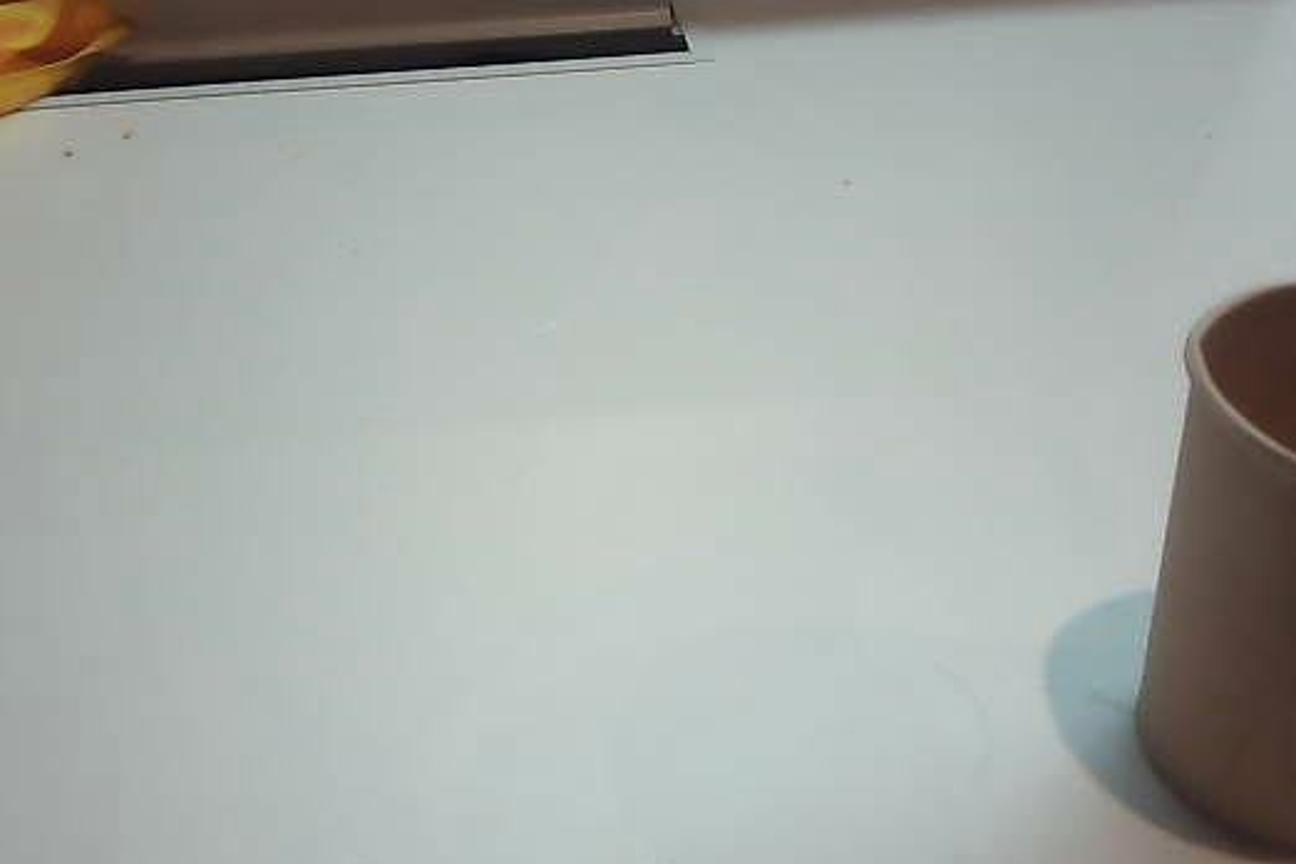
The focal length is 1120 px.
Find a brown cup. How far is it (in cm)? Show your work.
Pixel: (1267, 686)
Edges: (1263, 291), (1263, 840)
Apparent span = 840 − 291 = 549 px
Actual span ≈ 10.7 cm
Depth = focal length × actual span / apparent span = 1120 × 10.7 / 549 = 21.8 cm
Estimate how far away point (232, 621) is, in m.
0.292
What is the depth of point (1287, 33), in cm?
60.2
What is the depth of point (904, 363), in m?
0.371
